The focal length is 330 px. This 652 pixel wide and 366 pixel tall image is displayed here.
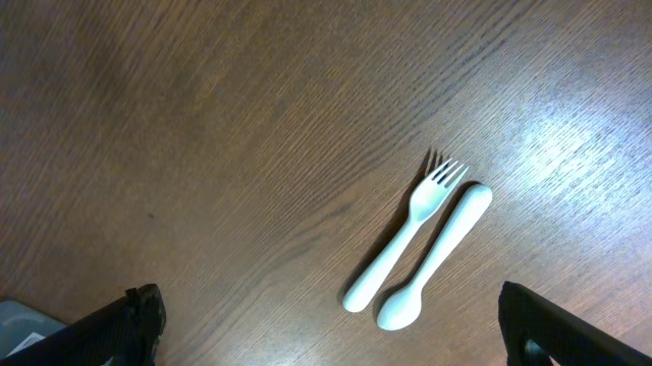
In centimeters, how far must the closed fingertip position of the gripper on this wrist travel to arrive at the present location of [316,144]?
16.4

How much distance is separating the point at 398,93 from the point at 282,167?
0.101 meters

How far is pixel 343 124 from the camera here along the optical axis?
0.241 metres

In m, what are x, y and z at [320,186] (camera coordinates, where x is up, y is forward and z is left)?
(-0.004, 0.259, 0.002)

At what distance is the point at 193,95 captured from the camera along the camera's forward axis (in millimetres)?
234

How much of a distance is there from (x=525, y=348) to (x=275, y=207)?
0.204m

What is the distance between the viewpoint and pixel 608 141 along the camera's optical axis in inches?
9.66

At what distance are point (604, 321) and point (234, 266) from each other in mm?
345

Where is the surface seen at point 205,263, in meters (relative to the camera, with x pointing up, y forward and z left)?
(-0.071, 0.284, 0.101)

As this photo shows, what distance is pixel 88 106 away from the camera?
237mm

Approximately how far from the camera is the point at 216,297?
29.7 centimetres

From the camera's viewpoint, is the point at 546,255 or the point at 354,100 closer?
the point at 354,100

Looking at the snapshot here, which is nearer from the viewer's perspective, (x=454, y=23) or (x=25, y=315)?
(x=454, y=23)

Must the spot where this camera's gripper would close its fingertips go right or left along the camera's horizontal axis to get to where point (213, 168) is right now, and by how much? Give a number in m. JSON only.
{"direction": "left", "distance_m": 0.084}

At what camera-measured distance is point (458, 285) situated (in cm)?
29.2

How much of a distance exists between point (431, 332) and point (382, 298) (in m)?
0.064

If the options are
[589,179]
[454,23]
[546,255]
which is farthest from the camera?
[546,255]

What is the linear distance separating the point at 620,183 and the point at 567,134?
2.56 inches

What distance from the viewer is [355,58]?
0.739ft

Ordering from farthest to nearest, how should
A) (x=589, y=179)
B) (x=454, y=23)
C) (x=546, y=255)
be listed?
(x=546, y=255), (x=589, y=179), (x=454, y=23)

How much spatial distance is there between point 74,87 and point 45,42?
3.2 cm

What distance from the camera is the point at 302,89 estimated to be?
23.3cm

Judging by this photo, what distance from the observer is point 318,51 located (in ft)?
0.734

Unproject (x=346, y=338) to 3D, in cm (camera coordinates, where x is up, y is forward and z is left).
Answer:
(-14.9, 31.3, -2.3)

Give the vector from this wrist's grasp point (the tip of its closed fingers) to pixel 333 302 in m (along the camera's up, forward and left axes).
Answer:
(-0.074, 0.204, -0.010)

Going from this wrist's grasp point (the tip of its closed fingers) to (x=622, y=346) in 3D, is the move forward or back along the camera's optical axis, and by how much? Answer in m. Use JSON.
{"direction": "back", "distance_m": 0.033}

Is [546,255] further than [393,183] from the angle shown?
Yes
